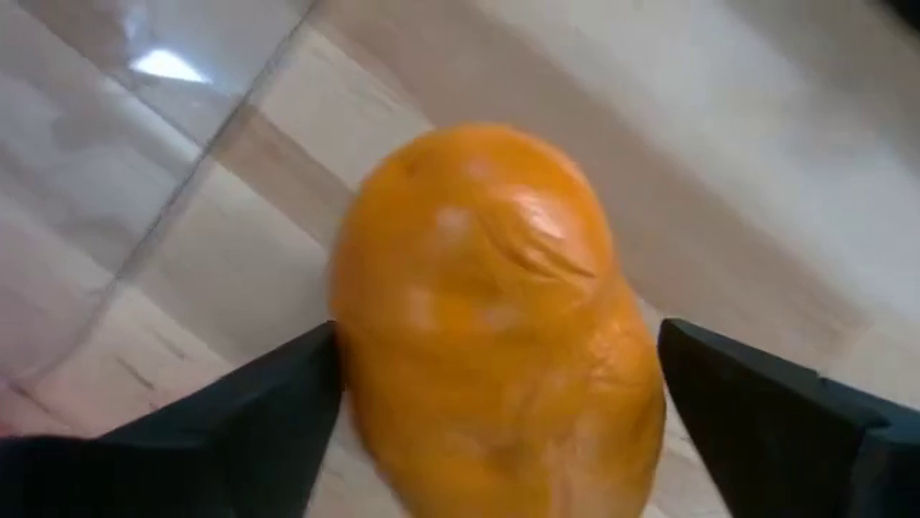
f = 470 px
Determine how far the end effector tips are from the orange fruit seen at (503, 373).
2.8 cm.
